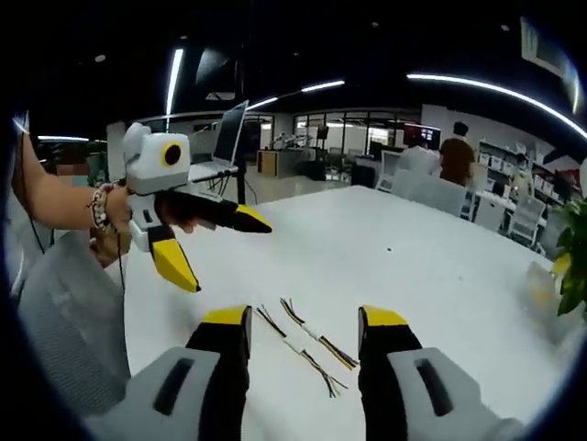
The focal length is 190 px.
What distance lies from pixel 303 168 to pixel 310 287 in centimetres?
536.4

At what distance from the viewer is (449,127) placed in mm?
3387

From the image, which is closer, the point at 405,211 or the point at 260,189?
the point at 405,211

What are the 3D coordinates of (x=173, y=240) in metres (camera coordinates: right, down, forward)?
(-0.104, 0.013, 0.136)

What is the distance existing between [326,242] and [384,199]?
1.846 feet

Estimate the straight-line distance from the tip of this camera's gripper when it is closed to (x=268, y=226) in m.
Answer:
0.121

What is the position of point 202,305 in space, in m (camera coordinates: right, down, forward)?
(-0.163, 0.136, 0.276)

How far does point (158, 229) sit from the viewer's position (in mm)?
138

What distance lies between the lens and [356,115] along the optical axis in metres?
4.948

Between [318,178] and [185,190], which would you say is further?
[318,178]

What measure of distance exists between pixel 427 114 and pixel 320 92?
3.298 meters

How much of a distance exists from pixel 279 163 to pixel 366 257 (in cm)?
497.1

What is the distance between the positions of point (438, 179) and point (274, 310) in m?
1.002

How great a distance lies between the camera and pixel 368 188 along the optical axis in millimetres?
1092

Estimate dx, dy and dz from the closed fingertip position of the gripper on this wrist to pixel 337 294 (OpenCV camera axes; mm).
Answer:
(54, 68, 193)

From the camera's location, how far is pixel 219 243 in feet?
1.541

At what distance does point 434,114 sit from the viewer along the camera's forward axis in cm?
361.4

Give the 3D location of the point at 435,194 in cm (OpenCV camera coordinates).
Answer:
(70.6, -15.5, 83.0)

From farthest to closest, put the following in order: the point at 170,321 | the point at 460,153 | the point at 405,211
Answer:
the point at 460,153, the point at 405,211, the point at 170,321

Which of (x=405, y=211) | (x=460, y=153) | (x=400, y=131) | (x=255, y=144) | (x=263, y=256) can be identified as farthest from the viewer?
(x=255, y=144)

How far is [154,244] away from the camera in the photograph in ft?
0.404

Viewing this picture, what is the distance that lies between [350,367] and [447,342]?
16.7cm

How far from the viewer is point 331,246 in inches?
18.68

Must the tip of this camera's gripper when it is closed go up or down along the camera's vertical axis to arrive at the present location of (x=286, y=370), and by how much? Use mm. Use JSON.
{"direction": "down", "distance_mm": 125}

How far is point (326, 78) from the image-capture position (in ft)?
12.560

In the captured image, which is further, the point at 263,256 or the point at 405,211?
the point at 405,211

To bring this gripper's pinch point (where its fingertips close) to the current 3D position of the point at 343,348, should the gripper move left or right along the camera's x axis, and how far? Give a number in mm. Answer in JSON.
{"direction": "right", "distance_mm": 48}
